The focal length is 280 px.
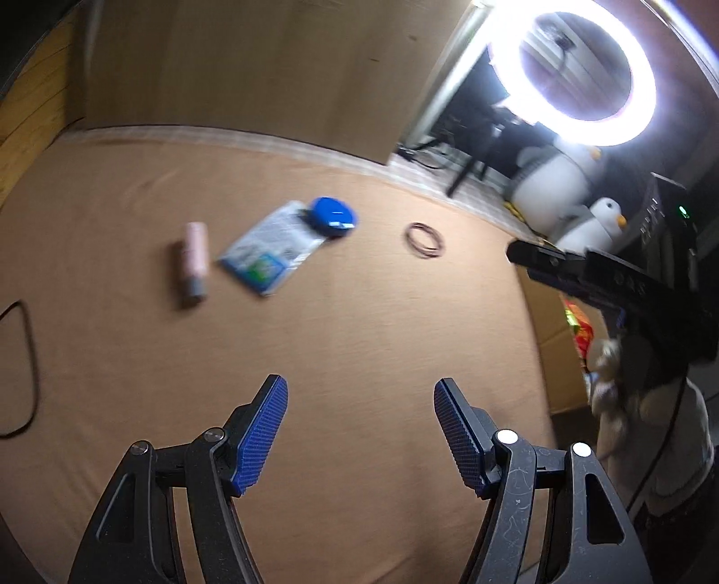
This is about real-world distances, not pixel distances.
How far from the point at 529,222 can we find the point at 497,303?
307mm

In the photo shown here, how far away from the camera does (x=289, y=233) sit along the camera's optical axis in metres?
0.246

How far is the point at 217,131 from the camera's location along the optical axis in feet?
0.973

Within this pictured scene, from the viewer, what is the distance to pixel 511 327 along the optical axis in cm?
31.9

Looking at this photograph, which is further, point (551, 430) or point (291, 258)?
point (551, 430)

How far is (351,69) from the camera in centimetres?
26.5

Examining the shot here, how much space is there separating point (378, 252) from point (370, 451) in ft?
0.635

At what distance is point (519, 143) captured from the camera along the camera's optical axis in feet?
1.479

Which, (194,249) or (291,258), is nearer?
(194,249)

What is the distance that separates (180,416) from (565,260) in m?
0.268

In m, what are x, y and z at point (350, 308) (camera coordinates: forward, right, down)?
(0.243, -0.008, 0.003)

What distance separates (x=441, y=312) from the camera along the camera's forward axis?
0.925ft

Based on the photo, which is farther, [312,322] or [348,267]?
[348,267]

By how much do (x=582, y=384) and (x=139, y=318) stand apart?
17.62 inches

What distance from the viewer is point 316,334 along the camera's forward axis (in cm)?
22.0

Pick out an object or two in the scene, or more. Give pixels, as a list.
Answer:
- bright ring light (584,77)

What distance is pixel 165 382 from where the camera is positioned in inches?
6.13

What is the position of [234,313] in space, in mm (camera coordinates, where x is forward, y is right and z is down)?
(201, -98, 7)
